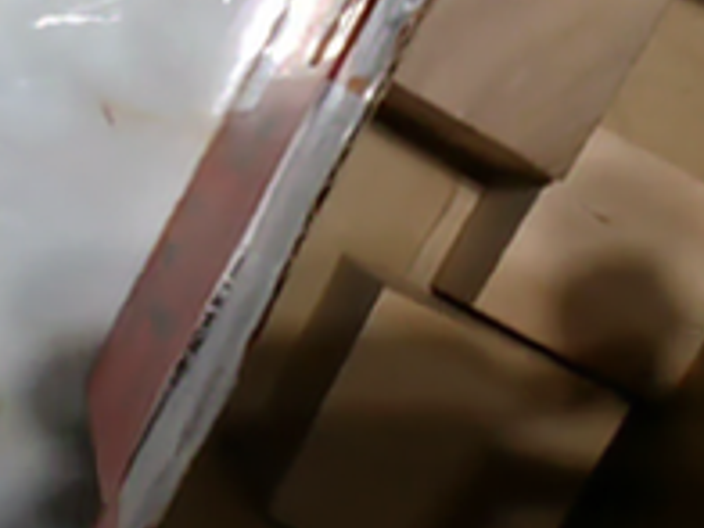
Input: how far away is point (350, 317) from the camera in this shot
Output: around 38.1 cm
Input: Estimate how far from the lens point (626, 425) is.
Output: around 40.3 cm
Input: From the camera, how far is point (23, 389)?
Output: around 41.3 cm
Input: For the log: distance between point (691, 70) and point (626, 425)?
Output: around 9.4 cm
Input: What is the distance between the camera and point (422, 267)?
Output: around 42.5 cm
